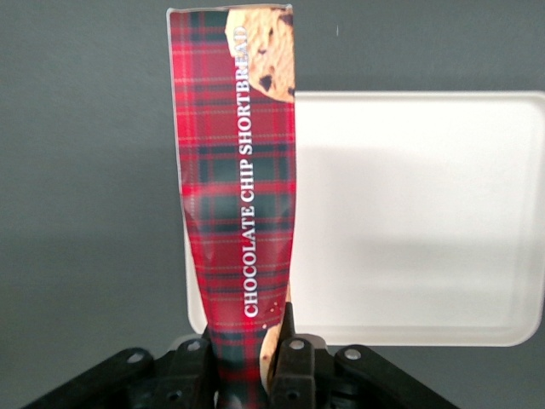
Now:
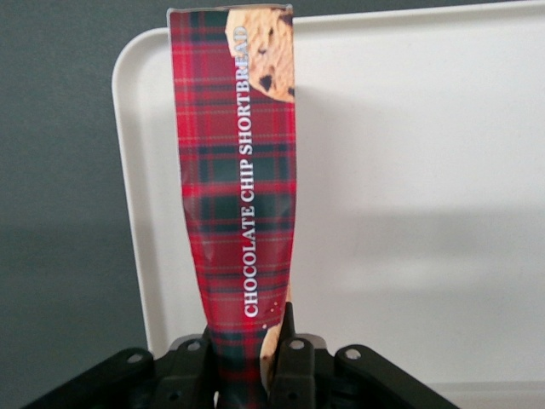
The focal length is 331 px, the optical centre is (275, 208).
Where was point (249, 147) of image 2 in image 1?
moved
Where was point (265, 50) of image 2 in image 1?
moved
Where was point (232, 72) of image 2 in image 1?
moved
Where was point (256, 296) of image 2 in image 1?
moved
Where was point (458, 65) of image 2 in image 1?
[383, 129]
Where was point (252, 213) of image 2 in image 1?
moved
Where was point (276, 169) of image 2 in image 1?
moved
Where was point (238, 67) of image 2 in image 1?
moved
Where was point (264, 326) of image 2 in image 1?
moved
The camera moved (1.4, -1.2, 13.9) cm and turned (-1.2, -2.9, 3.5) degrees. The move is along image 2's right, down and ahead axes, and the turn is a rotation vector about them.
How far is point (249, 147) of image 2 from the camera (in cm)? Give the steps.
Same point in image 1: it moved, so can't triangulate
Estimated depth: about 10.4 cm
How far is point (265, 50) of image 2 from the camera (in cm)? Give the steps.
Same point in image 1: it moved, so can't triangulate
Estimated depth: about 10.2 cm
